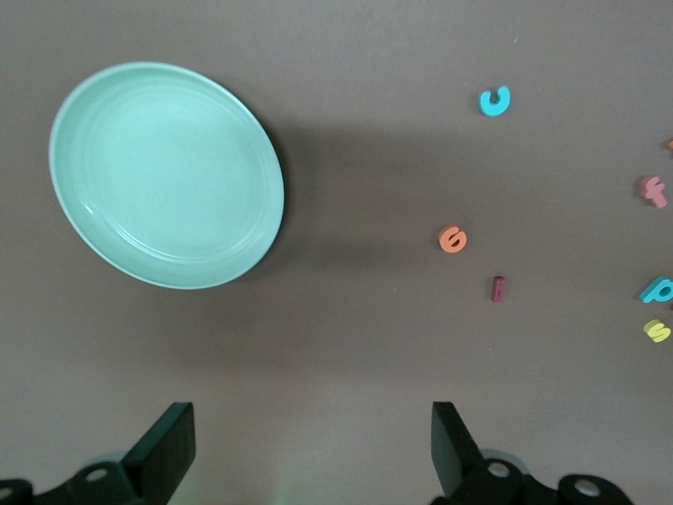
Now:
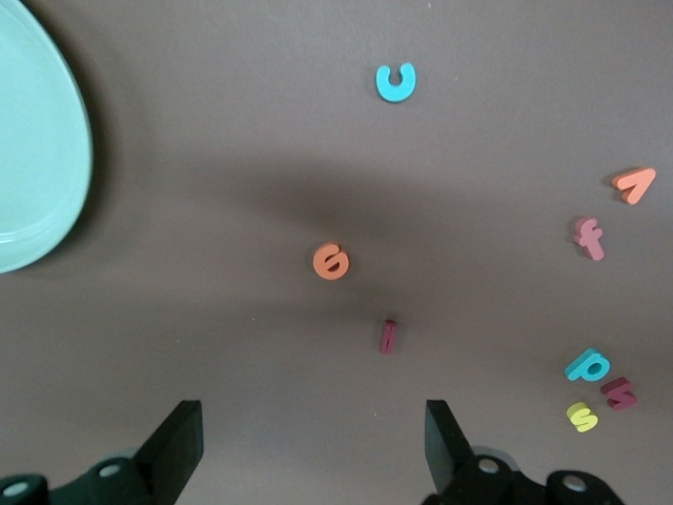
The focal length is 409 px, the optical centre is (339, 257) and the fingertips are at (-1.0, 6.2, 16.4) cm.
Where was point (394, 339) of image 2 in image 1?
[503, 290]
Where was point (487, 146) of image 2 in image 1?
[566, 136]
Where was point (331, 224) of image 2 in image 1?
[450, 211]
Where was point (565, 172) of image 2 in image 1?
[629, 143]
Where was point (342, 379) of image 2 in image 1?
[464, 325]
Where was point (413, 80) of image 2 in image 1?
[508, 97]
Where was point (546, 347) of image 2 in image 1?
[623, 280]
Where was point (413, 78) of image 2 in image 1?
[508, 96]
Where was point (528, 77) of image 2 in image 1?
[596, 80]
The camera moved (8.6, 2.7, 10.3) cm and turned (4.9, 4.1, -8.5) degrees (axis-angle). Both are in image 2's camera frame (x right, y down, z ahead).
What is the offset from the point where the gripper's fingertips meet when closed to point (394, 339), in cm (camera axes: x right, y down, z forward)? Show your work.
Match in image 1: (503, 290)
Lens distortion: small
With the camera's turn undone = (503, 290) rotated by (-4.9, -4.1, 8.5) degrees = (463, 346)
Disparity in x = 463 - 394 = 69 px
Pixels from centre = 463 - 339 = 124 px
Depth = (focal length * move right - pixels from centre * move ahead) / disparity = (409 * 8.6 - 124 * 10.3) / 69 = (3517.4 - 1277.2) / 69 = 2240.2 / 69 = 32.5 cm
Right of the camera = (x - centre x) * depth / focal length = (394 - 339) * 32.5 / 409 = 4.4 cm
Down from the camera = (y - centre y) * depth / focal length = (339 - 257) * 32.5 / 409 = 6.5 cm
Offset = (right, down, depth) - fingertips = (4.4, 6.5, 32.5) - (-1.0, 6.2, 16.4) = (5.4, 0.3, 16.1) cm
If I closed now, would that point be between the fingertips? no
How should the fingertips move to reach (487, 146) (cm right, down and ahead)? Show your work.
Match in image 1: (566, 136)
Lens distortion: small
With the camera's turn undone = (566, 136) rotated by (-4.9, -4.1, 8.5) degrees = (538, 207)
Disparity in y = 207 - 146 = 61 px
Pixels from centre = 207 - 257 = -50 px
Depth = (focal length * move down - pixels from centre * move ahead) / disparity = (409 * 2.7 - (-50) * 10.3) / 61 = (1104.3 - (-515)) / 61 = 1619.3 / 61 = 26.5 cm
Right of the camera = (x - centre x) * depth / focal length = (487 - 339) * 26.5 / 409 = 9.6 cm
Down from the camera = (y - centre y) * depth / focal length = (146 - 257) * 26.5 / 409 = -7.2 cm
Offset = (right, down, depth) - fingertips = (9.6, -7.2, 26.5) - (-1.0, 6.2, 16.4) = (10.6, -13.4, 10.1) cm
If I closed now, would that point be between the fingertips? no
